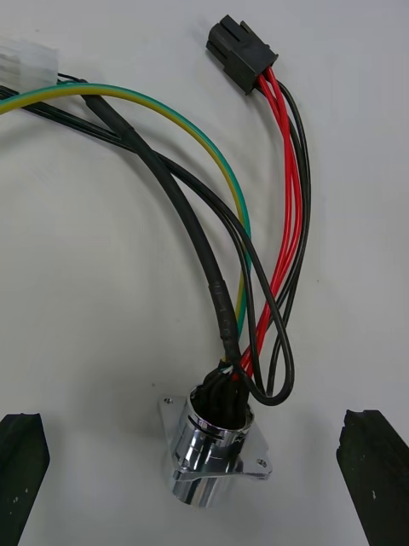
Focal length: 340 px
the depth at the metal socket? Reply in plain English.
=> From where the picture was taken, the metal socket is about 9.9 centimetres away.
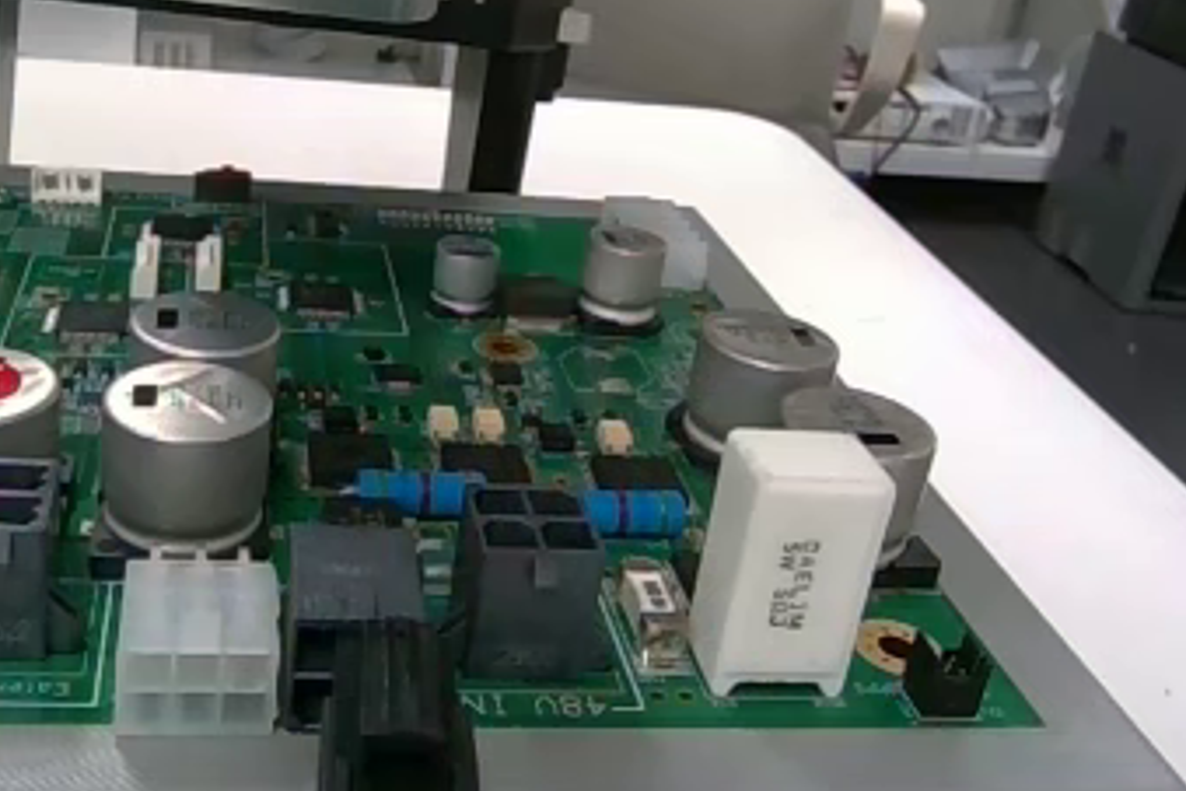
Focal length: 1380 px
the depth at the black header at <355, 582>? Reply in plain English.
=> From where the picture was taken, the black header at <355, 582> is about 13.1 centimetres away.
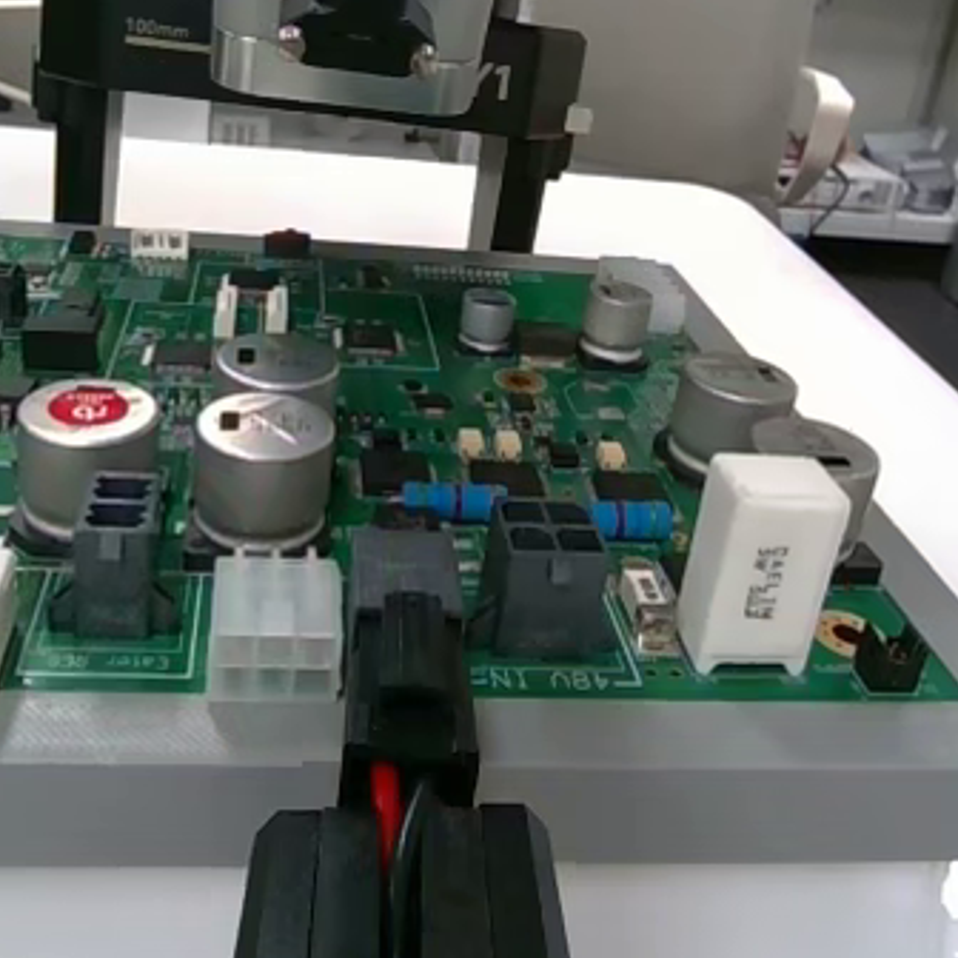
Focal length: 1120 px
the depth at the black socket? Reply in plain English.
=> From where the picture was taken, the black socket is about 13.0 centimetres away.
